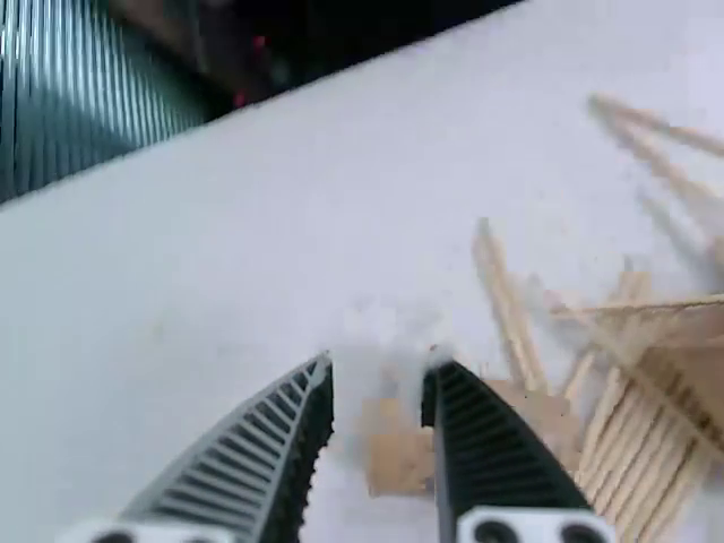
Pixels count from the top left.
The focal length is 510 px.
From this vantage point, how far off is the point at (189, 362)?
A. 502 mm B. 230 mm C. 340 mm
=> C. 340 mm
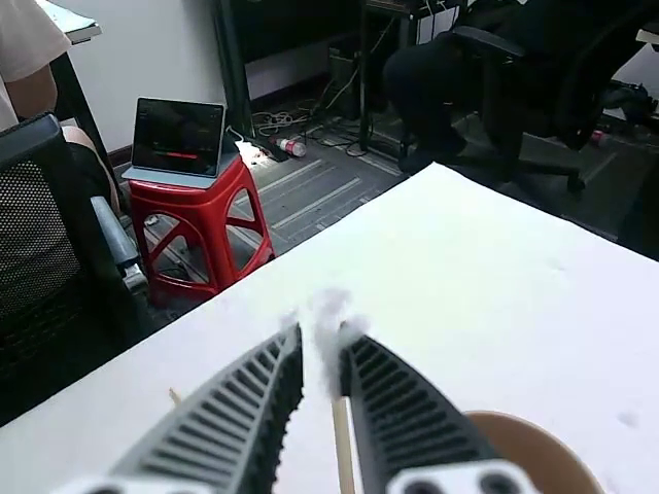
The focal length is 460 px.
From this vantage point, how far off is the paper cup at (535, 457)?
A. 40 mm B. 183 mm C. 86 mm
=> B. 183 mm
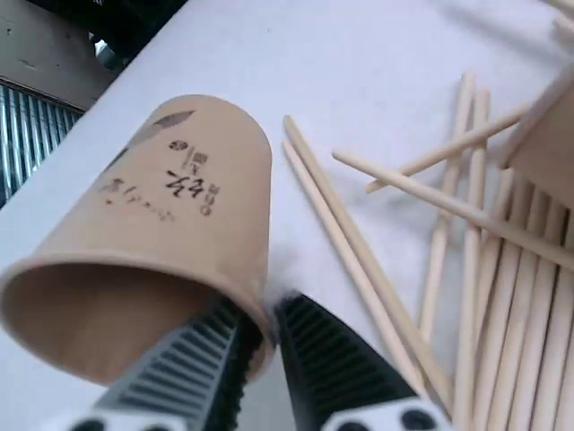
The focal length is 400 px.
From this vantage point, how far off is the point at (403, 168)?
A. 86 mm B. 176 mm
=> B. 176 mm
